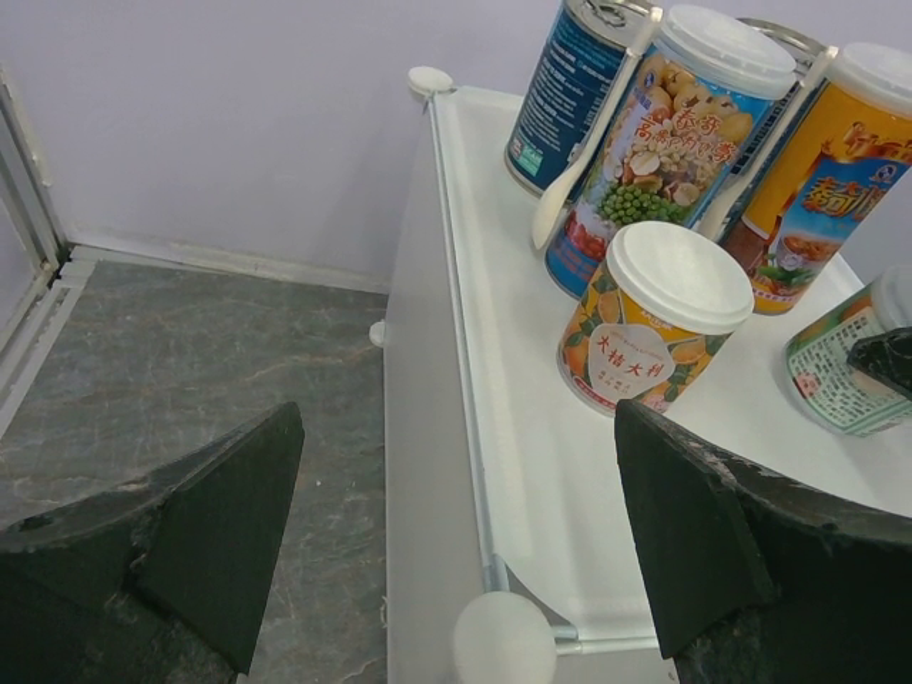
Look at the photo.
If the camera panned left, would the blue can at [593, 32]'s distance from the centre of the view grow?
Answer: yes
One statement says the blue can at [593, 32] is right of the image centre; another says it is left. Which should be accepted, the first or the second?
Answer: the first
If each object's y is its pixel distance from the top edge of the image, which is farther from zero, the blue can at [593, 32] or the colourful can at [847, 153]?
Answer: the colourful can
